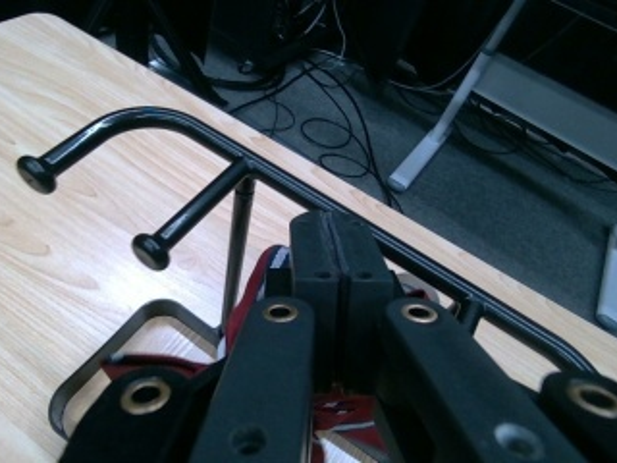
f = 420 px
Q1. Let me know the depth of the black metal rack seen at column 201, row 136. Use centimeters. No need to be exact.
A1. 15

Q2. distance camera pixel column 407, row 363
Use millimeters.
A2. 64

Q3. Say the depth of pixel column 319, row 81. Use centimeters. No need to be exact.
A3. 174

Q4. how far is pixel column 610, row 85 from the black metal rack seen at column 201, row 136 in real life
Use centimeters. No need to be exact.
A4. 162

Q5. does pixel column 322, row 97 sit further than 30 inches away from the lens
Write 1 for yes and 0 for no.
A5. 1

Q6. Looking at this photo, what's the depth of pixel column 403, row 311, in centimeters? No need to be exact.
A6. 7

